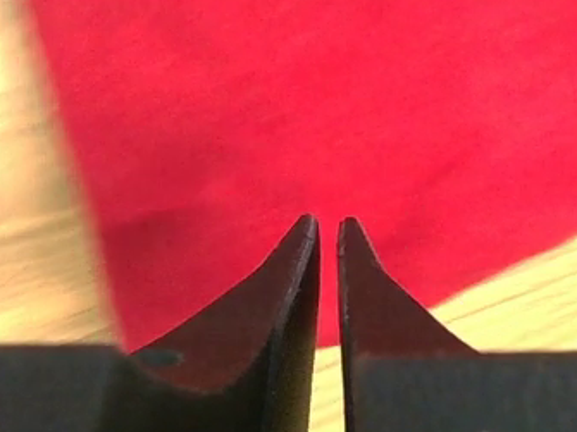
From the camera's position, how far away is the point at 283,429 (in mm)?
73

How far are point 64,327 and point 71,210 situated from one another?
3.4 centimetres

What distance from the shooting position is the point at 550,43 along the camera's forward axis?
0.718 feet

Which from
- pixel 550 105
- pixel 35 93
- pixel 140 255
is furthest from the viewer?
pixel 550 105

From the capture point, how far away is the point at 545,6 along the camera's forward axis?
8.40 inches

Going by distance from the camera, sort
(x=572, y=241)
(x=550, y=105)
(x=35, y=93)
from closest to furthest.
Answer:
1. (x=35, y=93)
2. (x=550, y=105)
3. (x=572, y=241)

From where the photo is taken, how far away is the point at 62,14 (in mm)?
167

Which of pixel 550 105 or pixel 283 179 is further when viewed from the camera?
pixel 550 105

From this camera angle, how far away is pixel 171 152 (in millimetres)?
187

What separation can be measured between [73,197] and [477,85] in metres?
0.128

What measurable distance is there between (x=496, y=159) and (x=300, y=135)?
7.3cm

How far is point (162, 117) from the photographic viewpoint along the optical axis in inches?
7.22

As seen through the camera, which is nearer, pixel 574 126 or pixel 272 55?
pixel 272 55

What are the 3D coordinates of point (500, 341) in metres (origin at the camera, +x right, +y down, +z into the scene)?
(0.080, 0.047, 0.253)

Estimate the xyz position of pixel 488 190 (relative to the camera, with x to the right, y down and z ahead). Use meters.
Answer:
(0.069, -0.009, 0.229)

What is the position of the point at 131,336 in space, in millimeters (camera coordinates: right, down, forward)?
(-44, 34, 200)

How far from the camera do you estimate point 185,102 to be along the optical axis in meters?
0.184

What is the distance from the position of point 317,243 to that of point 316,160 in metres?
0.080

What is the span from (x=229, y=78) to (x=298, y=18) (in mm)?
26

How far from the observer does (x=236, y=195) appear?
0.199 metres

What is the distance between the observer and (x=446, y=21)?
204mm

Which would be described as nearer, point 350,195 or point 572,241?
point 350,195

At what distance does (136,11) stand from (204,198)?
5.5cm
